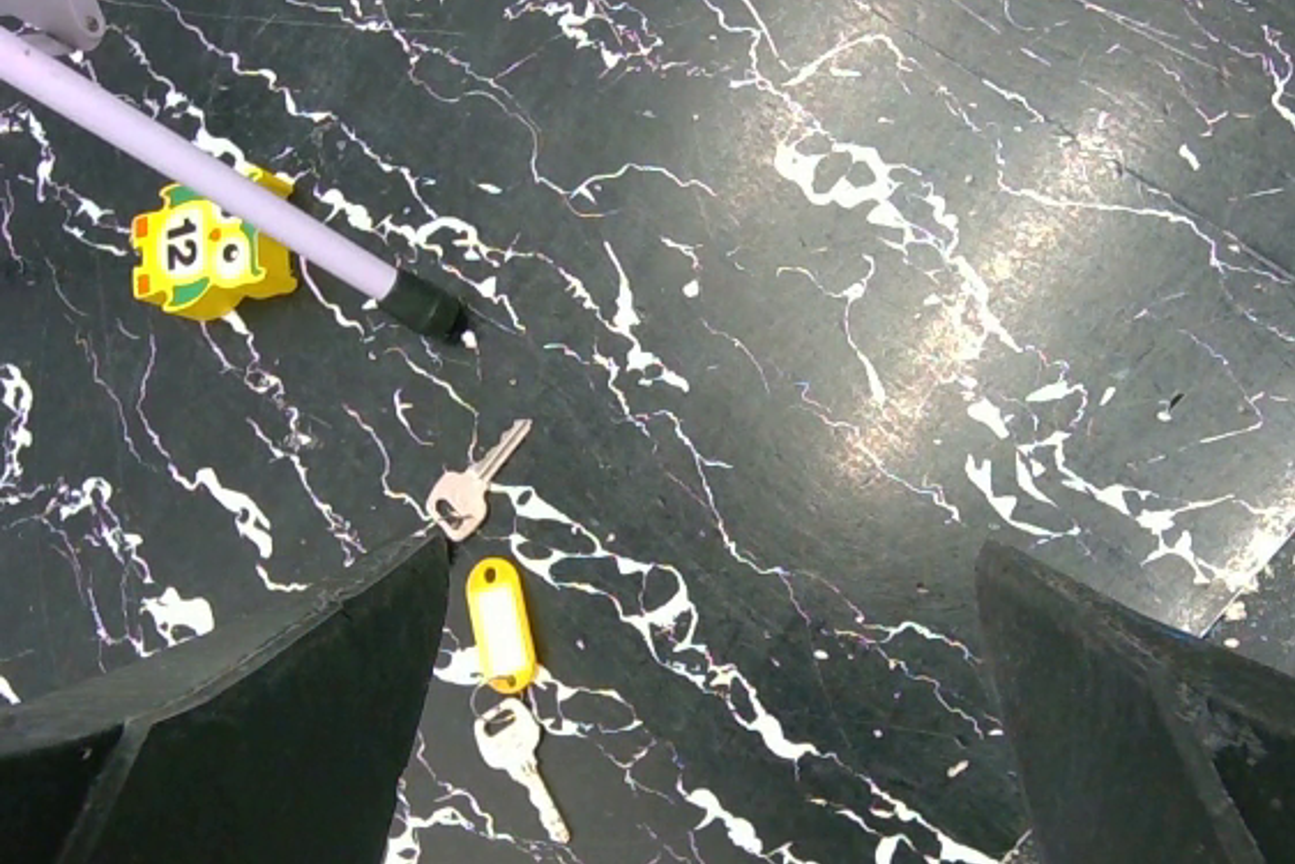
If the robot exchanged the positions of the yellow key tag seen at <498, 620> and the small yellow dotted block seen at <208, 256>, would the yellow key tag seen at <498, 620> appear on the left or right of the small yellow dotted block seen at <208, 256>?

left

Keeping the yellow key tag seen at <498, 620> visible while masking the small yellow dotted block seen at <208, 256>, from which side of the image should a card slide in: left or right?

left

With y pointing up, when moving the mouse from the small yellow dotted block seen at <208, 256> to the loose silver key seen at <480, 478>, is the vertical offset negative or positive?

negative

